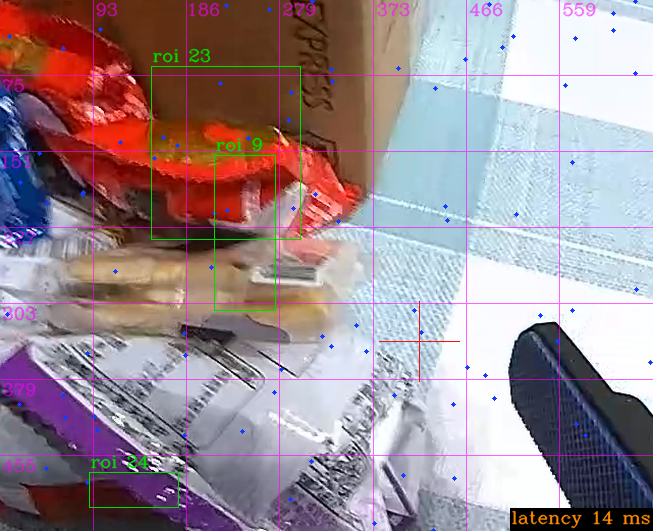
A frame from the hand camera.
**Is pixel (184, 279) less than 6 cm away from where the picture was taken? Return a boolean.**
False

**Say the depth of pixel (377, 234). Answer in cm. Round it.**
22

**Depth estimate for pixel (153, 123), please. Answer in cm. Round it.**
17

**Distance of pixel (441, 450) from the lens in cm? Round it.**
17

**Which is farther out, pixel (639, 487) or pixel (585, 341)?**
pixel (585, 341)

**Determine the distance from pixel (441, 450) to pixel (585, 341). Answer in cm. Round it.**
6

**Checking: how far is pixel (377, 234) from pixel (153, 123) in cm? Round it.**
9

